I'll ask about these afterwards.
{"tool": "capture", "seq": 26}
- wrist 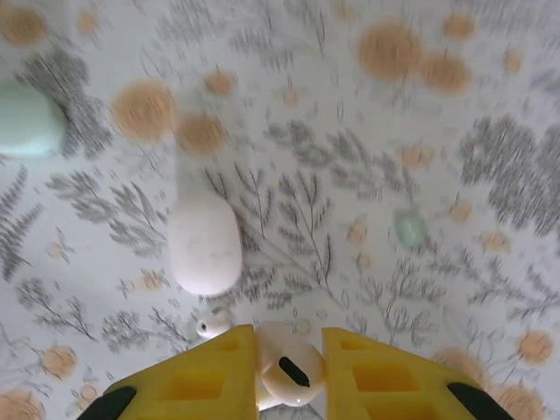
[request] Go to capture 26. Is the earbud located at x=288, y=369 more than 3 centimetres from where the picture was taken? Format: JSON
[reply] {"value": true}
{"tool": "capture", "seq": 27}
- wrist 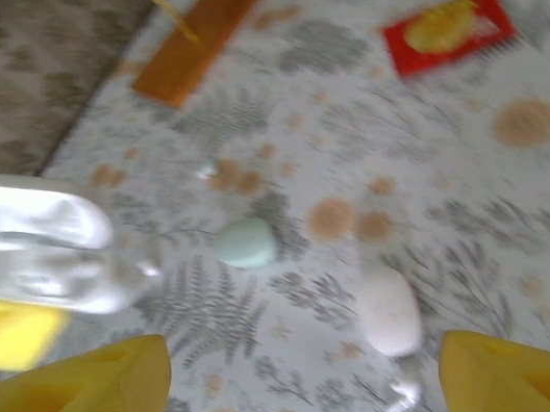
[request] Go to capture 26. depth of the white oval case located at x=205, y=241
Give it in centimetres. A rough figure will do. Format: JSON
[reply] {"value_cm": 20}
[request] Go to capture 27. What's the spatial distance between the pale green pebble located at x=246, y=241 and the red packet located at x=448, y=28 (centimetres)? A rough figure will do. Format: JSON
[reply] {"value_cm": 27}
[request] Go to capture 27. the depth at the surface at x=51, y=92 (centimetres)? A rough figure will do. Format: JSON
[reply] {"value_cm": 71}
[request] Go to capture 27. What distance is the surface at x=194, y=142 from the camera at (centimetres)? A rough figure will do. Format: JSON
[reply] {"value_cm": 50}
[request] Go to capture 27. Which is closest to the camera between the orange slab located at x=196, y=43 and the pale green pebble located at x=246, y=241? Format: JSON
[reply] {"value": "pale green pebble"}
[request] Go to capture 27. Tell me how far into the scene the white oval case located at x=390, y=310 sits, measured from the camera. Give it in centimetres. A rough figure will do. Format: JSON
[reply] {"value_cm": 27}
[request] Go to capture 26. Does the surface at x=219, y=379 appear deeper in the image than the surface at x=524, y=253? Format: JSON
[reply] {"value": false}
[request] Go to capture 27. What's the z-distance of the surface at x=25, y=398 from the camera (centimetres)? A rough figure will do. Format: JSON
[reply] {"value_cm": 7}
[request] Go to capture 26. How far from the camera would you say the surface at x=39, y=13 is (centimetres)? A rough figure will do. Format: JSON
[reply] {"value_cm": 25}
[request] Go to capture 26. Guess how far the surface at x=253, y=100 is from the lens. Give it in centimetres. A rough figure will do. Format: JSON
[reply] {"value_cm": 24}
